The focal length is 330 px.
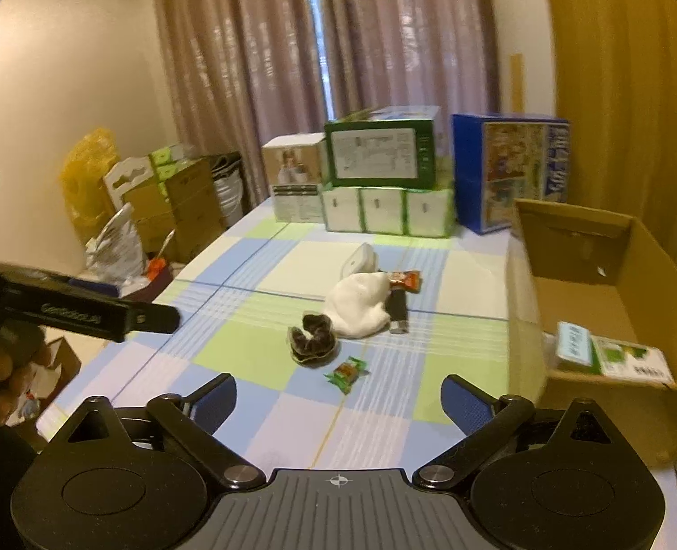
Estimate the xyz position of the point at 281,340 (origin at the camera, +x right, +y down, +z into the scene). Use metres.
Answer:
(-0.076, 0.087, 0.437)

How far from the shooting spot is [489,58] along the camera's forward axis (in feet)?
3.76

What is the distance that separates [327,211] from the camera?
0.67m

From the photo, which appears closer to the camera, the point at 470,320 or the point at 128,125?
the point at 470,320

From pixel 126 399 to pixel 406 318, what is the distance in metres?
0.40

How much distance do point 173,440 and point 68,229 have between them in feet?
6.16

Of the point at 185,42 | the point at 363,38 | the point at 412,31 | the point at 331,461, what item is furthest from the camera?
the point at 185,42

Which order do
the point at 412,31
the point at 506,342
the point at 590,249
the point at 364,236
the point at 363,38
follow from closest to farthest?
the point at 506,342 → the point at 590,249 → the point at 364,236 → the point at 412,31 → the point at 363,38

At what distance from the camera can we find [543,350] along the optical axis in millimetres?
195

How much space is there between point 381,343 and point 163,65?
2.13m

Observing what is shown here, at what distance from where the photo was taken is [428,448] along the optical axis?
0.28 metres

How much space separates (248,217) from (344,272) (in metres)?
0.42

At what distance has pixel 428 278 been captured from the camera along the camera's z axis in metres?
0.51

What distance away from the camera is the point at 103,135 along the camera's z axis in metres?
1.27

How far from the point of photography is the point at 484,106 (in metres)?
1.29

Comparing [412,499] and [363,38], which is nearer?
[412,499]

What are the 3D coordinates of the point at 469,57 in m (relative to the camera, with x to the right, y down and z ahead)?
(0.585, -0.997, 1.192)

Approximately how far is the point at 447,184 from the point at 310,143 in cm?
28.2

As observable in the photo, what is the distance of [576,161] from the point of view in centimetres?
62.2

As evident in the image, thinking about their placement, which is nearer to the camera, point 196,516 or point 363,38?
point 196,516

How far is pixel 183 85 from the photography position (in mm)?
1659

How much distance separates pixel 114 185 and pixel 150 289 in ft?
2.14

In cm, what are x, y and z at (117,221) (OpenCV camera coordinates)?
(-84.5, -22.0, 106.7)
